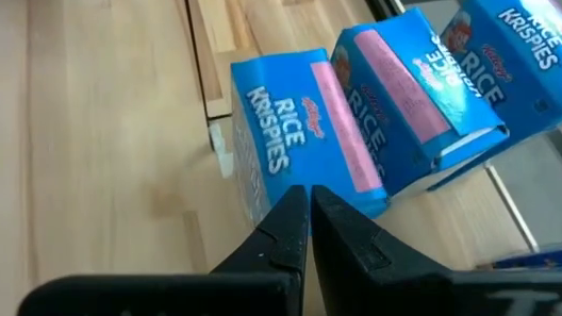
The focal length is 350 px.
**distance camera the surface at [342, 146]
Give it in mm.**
122

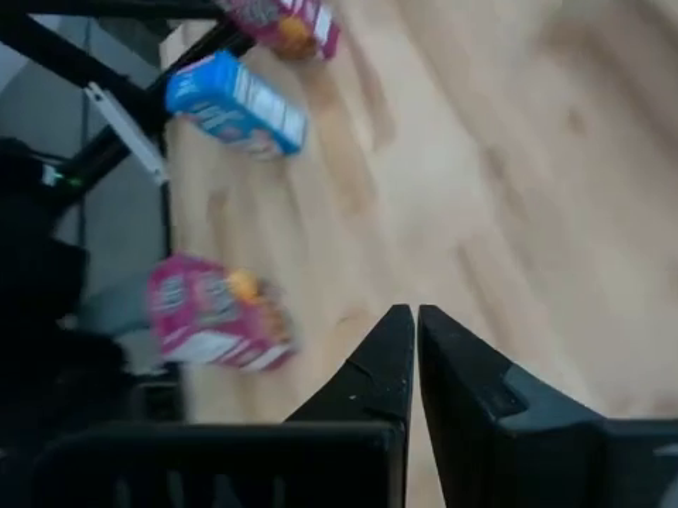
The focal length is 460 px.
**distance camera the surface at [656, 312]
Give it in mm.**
265

